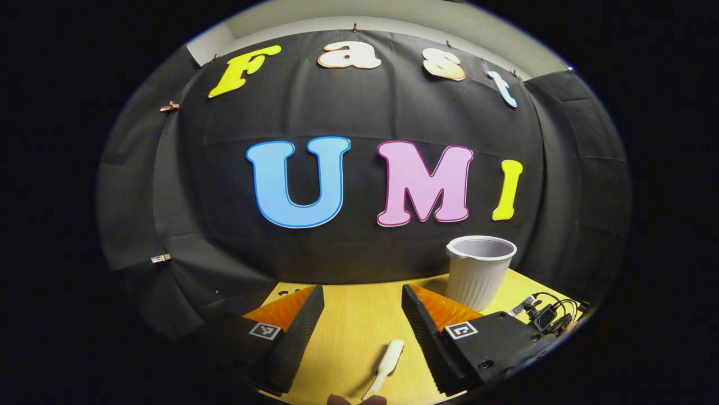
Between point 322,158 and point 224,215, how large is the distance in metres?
0.404

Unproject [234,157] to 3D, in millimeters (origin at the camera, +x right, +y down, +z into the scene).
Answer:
(-396, -176, 450)

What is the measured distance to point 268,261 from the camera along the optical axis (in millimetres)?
548

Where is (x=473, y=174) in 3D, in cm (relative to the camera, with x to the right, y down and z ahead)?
(40.8, -13.0, 53.9)

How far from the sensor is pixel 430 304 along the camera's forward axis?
103mm

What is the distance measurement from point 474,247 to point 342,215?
1.533 feet

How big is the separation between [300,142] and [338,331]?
2.041ft

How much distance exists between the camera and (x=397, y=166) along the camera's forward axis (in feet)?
1.666

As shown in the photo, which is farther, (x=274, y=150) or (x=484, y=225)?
(x=484, y=225)

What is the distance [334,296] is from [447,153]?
26.70 inches

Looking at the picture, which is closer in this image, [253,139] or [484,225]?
[253,139]

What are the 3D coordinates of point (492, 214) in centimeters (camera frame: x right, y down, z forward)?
(54.1, 3.6, 58.6)

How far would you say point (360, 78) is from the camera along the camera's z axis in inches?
16.93

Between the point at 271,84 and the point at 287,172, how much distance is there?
36.5 cm

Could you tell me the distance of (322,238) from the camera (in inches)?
21.54

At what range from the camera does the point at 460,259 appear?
414 mm

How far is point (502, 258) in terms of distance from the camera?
0.337 m

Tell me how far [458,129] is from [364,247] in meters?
0.556

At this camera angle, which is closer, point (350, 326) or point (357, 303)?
point (350, 326)

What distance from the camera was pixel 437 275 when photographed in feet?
2.123

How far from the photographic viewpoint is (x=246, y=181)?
0.473 meters
